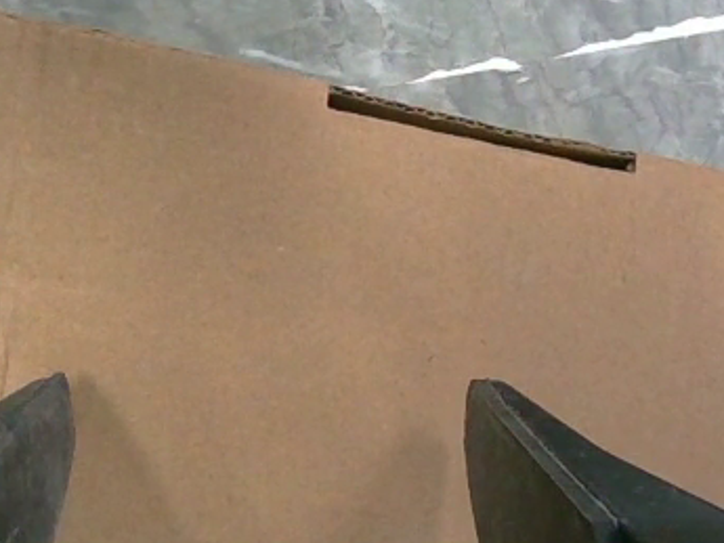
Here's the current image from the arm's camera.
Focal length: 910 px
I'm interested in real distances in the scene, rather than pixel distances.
Question: what is distance between the spot at pixel (147, 175) and the spot at pixel (607, 426)
Answer: Approximately 9.4 centimeters.

Question: Which one is closer to the lens, the spot at pixel (452, 485) or the spot at pixel (490, 405), in this image?
Answer: The spot at pixel (490, 405).

Question: How far into the scene is the spot at pixel (355, 506), counting from the camera?
Answer: Approximately 16.1 centimeters.

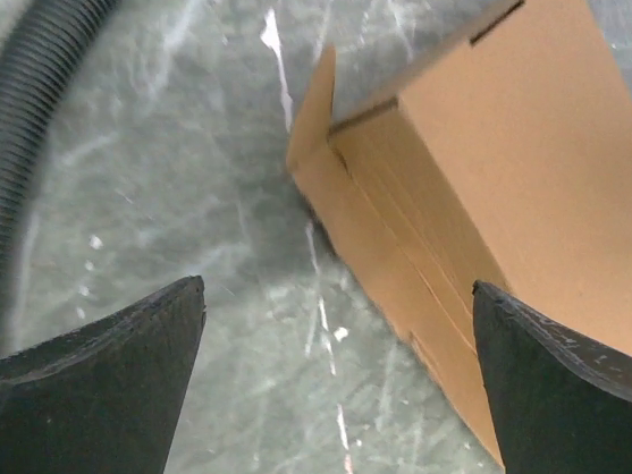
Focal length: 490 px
Question: what is distance between the spot at pixel (99, 54) and the spot at pixel (530, 382)
Answer: Approximately 21.5 centimeters.

Question: Which one is closer to the lens, the spot at pixel (530, 382) or the spot at pixel (344, 246), in this image?
Answer: The spot at pixel (530, 382).

Question: How far into the scene is the spot at pixel (99, 54), counting from the camera?
Answer: Approximately 22.0 centimeters.

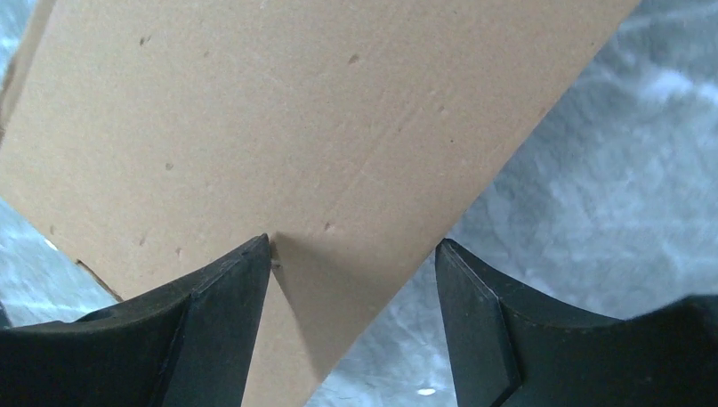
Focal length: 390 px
Question: what is distance between the spot at pixel (305, 390) and the spot at pixel (510, 359)
Answer: Approximately 11.3 centimeters.

Question: Which one is closer to the lens, the spot at pixel (563, 120) or the spot at pixel (356, 321), in this image?
Answer: The spot at pixel (356, 321).

Question: How far into the scene is the spot at pixel (222, 23), counting from the camera?
Answer: Approximately 14.3 centimeters.

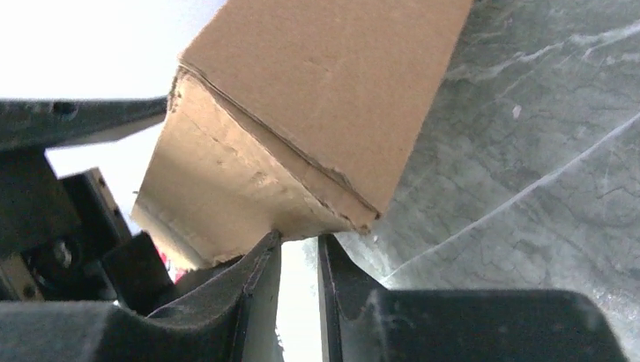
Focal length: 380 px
Question: what is distance between the spot at pixel (471, 50) and the spot at pixel (491, 355)
Answer: Approximately 19.9 centimeters.

Question: Which one is closer to the lens, the spot at pixel (491, 355) or the spot at pixel (225, 292), in this image?
Answer: The spot at pixel (491, 355).

Question: How far into the scene is the spot at pixel (547, 185), counting from the camera?
Answer: Approximately 16.1 centimeters.

